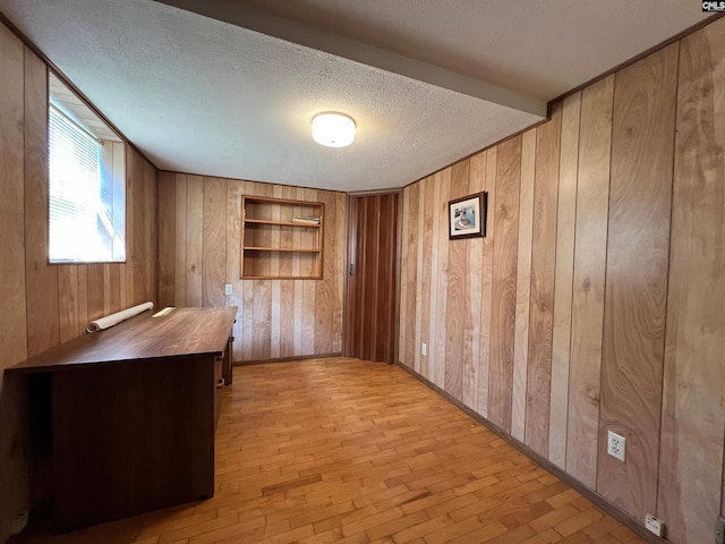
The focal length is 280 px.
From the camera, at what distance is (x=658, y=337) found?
1.18 m

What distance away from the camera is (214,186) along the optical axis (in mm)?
2980

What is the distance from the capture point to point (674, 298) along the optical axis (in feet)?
3.74

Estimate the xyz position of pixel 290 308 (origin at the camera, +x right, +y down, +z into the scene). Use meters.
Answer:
(-0.86, 0.44, 3.34)

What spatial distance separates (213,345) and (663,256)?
2070 mm

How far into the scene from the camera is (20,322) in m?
1.14

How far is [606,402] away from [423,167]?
2082 millimetres

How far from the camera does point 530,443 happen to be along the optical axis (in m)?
1.74

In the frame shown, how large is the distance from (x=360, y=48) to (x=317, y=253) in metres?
2.43

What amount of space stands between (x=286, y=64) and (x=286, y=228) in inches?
88.7

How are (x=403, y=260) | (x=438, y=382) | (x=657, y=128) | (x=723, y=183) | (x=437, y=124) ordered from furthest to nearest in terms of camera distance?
(x=403, y=260)
(x=438, y=382)
(x=437, y=124)
(x=657, y=128)
(x=723, y=183)

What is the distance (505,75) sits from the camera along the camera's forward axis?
142cm

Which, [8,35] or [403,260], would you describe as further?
[403,260]

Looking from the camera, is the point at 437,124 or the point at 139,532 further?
the point at 437,124

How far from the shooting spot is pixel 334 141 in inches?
66.4

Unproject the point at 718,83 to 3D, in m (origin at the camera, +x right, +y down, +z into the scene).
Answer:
(1.32, -0.70, 1.04)

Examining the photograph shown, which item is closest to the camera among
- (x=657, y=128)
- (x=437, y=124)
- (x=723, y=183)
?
(x=723, y=183)

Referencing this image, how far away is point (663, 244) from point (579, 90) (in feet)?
2.99

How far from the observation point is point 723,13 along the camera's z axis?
1.02m

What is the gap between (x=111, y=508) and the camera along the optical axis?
1.25m

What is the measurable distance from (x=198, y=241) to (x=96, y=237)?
112 cm

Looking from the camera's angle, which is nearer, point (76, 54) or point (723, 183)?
point (723, 183)

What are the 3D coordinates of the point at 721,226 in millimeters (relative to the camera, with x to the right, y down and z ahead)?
(1312, -168, 1029)
